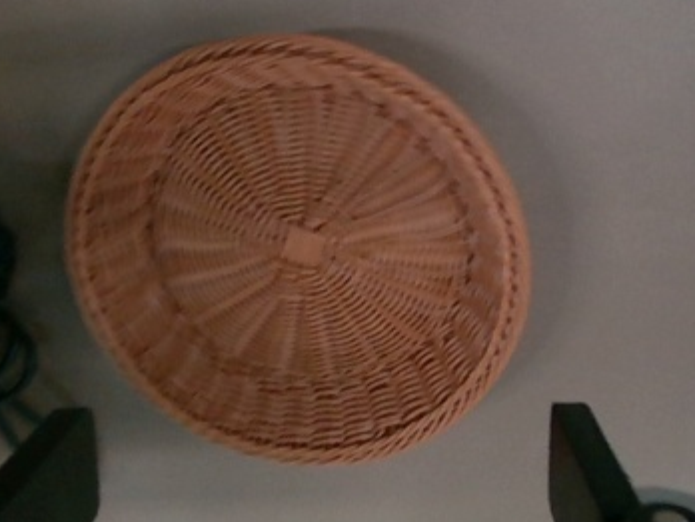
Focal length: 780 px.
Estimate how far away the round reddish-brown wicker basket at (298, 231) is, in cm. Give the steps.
Physical size ≈ 28.8 cm
Edge pixels: (68, 249), (528, 249)
Apparent size = 528 - 68 = 460 px
Depth = focal length * physical size / apparent size = 780 * 28.8 / 460 = 48.8 cm
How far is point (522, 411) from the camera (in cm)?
56.8
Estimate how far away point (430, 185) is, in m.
0.499
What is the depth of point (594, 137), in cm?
49.8
